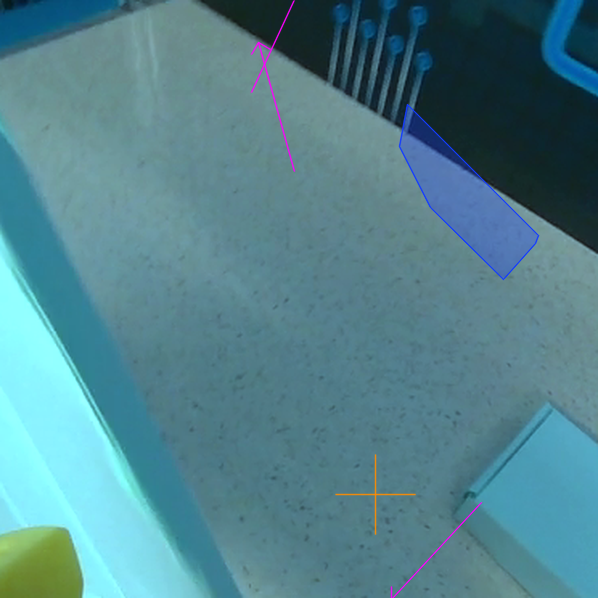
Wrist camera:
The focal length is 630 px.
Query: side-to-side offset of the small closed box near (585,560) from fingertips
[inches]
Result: 5.0 to the right
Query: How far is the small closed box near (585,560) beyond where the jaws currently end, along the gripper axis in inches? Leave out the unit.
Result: 8.7
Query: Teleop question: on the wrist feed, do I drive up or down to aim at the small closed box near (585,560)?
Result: down
